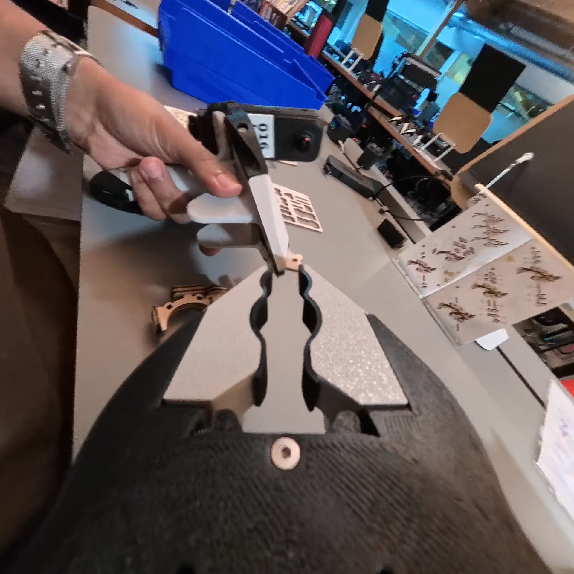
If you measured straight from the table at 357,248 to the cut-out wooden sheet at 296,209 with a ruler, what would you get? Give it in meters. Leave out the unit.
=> 0.119
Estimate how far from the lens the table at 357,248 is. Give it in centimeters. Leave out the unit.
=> 40.1
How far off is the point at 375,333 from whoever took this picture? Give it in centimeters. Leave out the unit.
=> 8.5
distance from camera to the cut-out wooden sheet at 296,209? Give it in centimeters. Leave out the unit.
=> 37.6
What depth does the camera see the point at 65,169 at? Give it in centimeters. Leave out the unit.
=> 62.2
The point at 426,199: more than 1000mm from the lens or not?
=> yep
